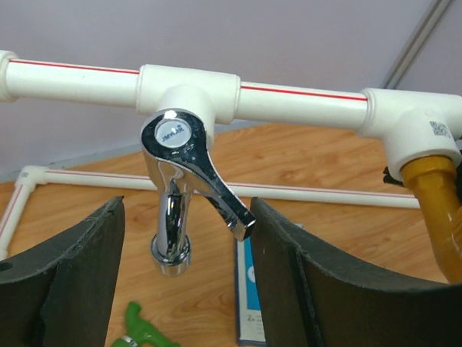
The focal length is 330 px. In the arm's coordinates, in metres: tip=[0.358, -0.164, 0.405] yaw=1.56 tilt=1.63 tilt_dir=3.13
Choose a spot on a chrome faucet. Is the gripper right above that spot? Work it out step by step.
Chrome faucet: pixel (182, 171)
Where the gripper would land: (185, 225)
Offset right in the picture: about -0.003 m
Offset up in the picture: about 0.008 m
Picture right, in the arm's axes = (cos(yaw), sin(yaw)) = (cos(1.56), sin(1.56)) = (0.011, 1.000)
Picture up, in the arm's axes = (-sin(yaw), cos(yaw)) = (-1.000, 0.011)
Move = offset right * picture right + offset up * picture up = -0.003 * (0.011, 1.000) + 0.008 * (-1.000, 0.011) = (-0.008, -0.003) m
Target = tip + move = (0.358, -0.164) + (-0.008, -0.003) = (0.350, -0.167) m
Distance to move = sqrt((-0.008)^2 + (-0.003)^2) = 0.009 m
Lined up (within 0.02 m)? 0.009 < 0.02, so yes
